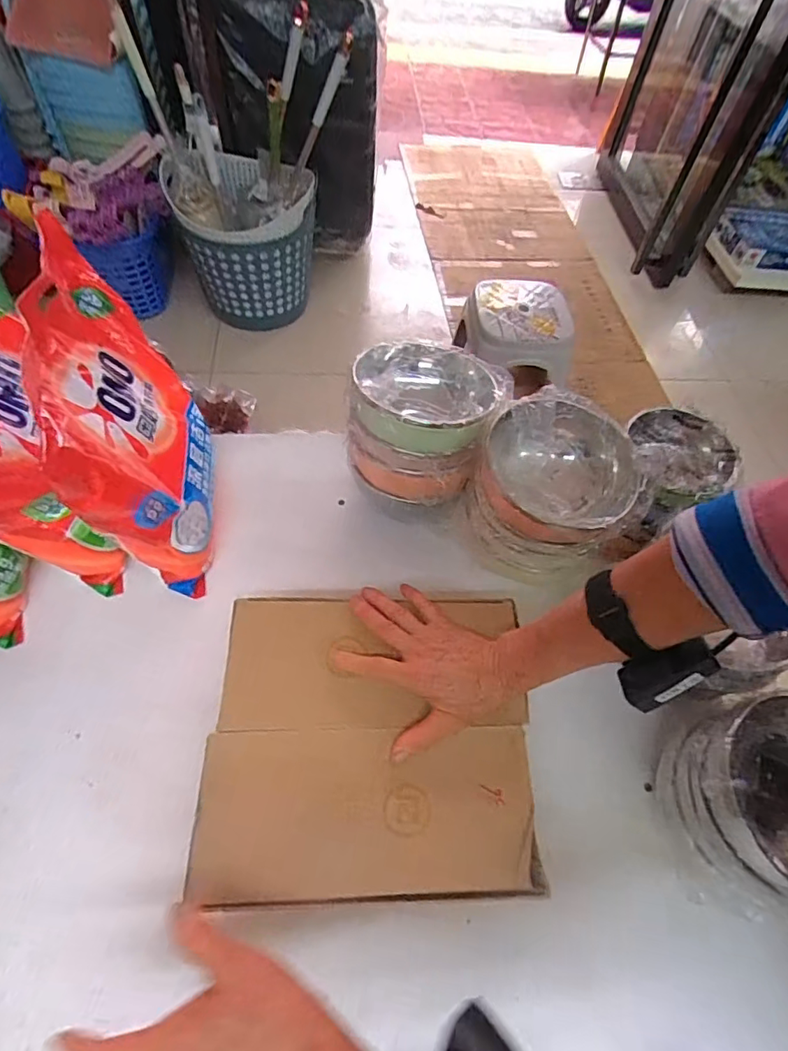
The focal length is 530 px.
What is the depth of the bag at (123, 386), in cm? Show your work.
Edges: (41, 211), (199, 596)
True span ≈ 45.9 cm
Apparent span = √((199 − 41)² + (596 − 211)²) = 416 px
Depth = focal length × true span ÷ apparent span = 530 × 45.9 ÷ 416 = 58.5 cm
